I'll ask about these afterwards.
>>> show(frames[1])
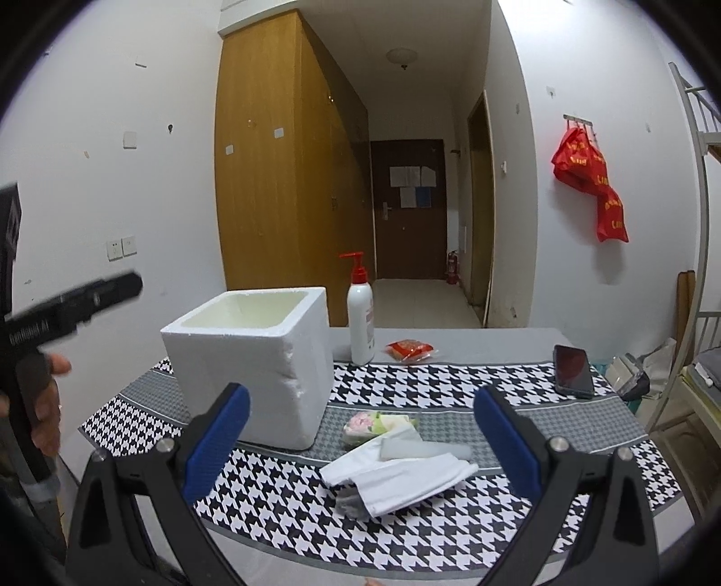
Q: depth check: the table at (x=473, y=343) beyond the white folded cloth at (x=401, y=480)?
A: Yes
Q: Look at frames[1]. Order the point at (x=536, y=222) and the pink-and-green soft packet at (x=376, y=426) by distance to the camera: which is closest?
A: pink-and-green soft packet at (x=376, y=426)
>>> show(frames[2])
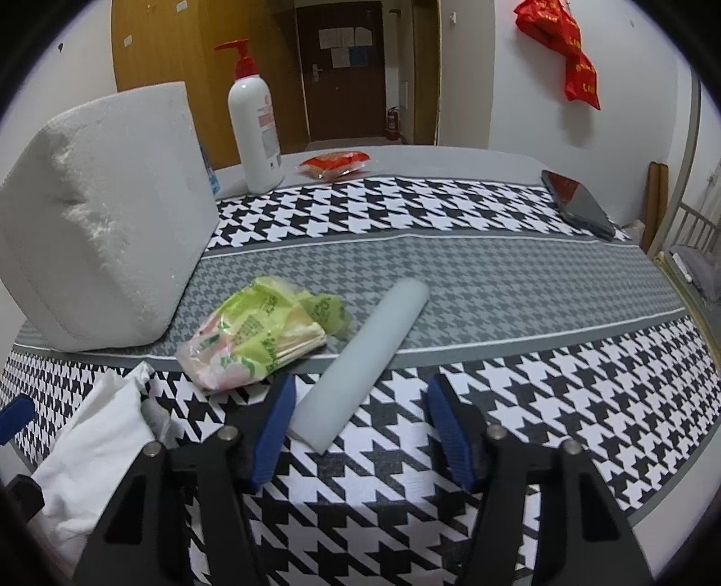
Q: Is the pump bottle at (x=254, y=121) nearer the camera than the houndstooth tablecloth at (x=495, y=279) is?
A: No
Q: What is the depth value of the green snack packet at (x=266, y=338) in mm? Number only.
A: 124
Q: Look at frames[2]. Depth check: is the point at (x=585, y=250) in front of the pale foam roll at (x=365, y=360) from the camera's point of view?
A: No
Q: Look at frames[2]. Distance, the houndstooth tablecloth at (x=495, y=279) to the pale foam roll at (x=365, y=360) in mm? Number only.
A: 113
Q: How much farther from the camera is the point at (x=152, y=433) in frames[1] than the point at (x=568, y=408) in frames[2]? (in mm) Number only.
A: 196
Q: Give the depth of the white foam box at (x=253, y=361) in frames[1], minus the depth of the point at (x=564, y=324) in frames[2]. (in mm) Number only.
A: 120
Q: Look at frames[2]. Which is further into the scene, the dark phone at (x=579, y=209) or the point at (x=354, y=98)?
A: point at (x=354, y=98)
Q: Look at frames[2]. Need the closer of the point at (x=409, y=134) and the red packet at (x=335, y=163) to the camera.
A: red packet at (x=335, y=163)
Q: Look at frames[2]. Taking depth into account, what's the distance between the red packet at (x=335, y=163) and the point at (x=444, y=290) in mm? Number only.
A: 212
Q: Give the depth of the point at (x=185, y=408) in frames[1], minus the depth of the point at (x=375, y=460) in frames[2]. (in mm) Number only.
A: 270
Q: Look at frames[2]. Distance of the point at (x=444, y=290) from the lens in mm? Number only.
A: 171
